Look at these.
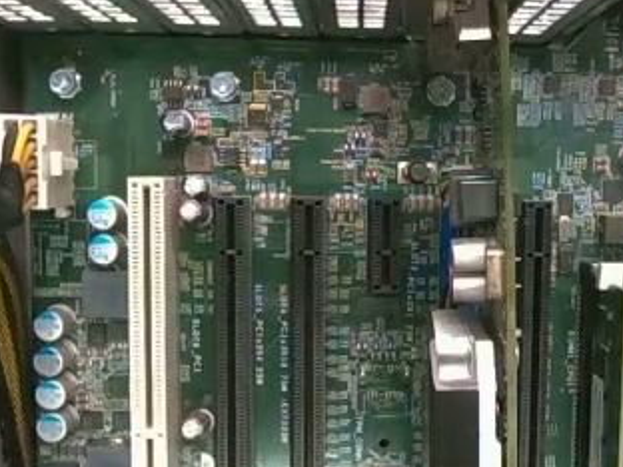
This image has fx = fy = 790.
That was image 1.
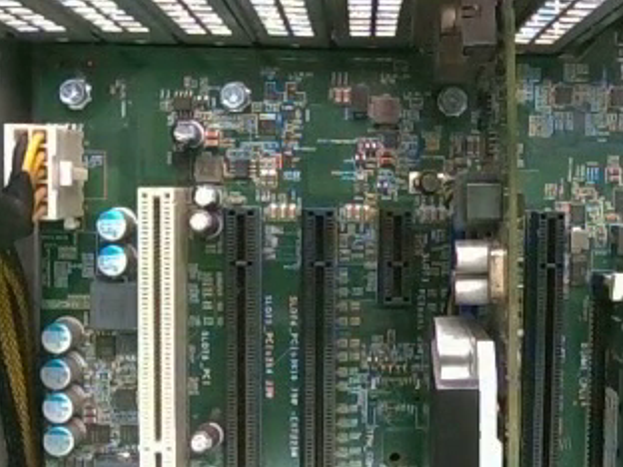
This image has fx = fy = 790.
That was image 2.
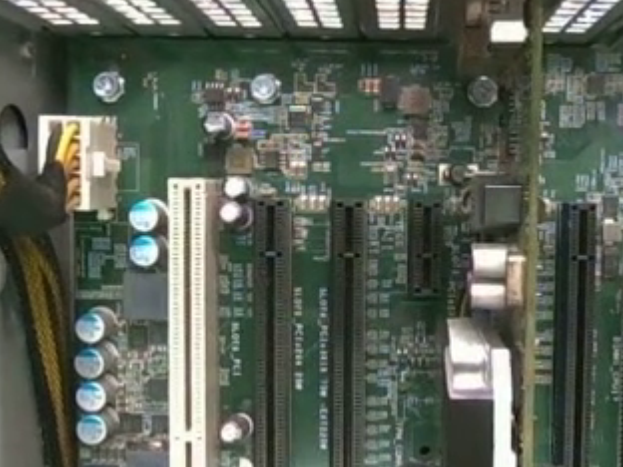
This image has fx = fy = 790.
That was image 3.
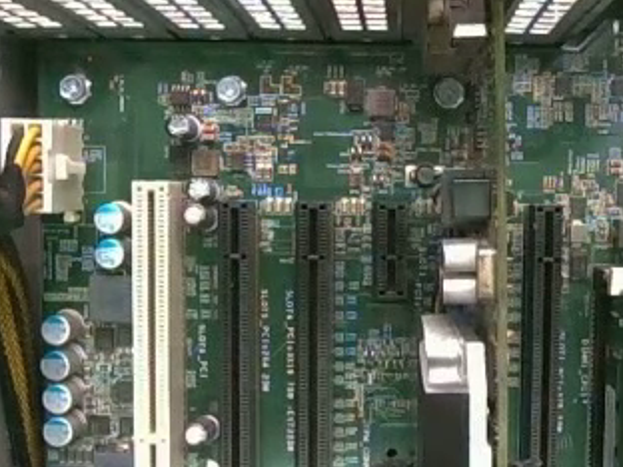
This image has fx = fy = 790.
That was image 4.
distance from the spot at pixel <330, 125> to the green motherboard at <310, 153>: 0.9 cm.
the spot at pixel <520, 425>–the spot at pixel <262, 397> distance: 7.1 cm.
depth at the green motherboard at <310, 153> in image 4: 21.6 cm.
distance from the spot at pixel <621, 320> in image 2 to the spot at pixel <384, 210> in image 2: 6.9 cm.
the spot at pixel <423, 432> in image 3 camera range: 21.5 cm.
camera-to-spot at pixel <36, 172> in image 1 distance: 19.9 cm.
